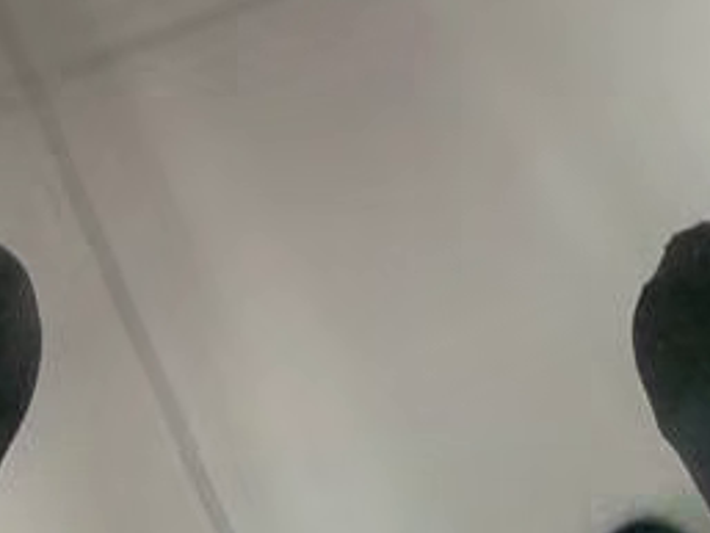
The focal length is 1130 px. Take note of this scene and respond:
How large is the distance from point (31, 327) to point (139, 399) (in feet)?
1.985

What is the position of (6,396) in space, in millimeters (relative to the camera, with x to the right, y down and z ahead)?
(-30, 11, 94)

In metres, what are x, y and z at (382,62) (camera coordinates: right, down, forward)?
(0.020, -0.150, 0.826)

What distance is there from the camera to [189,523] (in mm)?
666

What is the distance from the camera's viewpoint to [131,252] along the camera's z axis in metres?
0.736

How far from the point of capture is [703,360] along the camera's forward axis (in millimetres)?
94

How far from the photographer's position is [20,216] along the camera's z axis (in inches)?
28.90

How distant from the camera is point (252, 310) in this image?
726 mm

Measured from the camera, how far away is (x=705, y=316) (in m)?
0.094

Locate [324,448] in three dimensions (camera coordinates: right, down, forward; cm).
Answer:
(-1.9, 11.1, 69.5)

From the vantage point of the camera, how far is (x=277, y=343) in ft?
2.359

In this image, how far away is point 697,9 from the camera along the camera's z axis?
0.851 metres

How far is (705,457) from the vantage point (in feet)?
0.312
